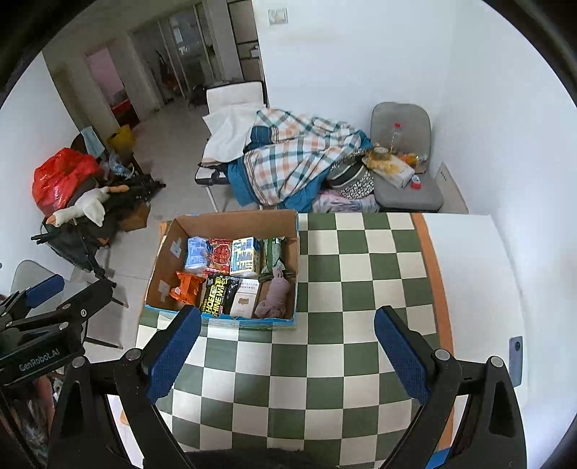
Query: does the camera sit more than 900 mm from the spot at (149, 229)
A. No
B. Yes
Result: B
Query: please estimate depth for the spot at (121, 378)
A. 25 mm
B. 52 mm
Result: B
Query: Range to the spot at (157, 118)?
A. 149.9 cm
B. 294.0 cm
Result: B
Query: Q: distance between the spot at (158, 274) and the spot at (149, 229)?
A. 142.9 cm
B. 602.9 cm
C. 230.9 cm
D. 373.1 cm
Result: A
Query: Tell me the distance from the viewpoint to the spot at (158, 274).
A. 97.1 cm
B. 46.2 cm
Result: B
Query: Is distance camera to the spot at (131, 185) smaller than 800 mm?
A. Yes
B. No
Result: B
